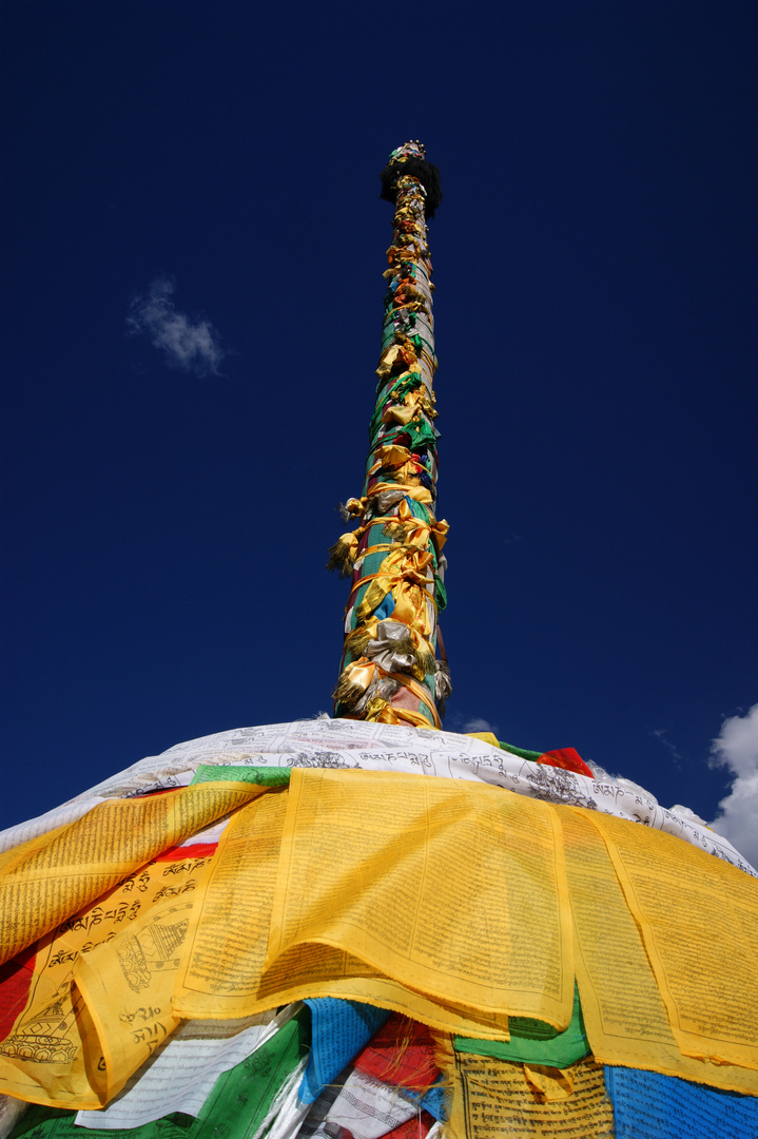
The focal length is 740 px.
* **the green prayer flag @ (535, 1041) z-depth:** 0.893 m.
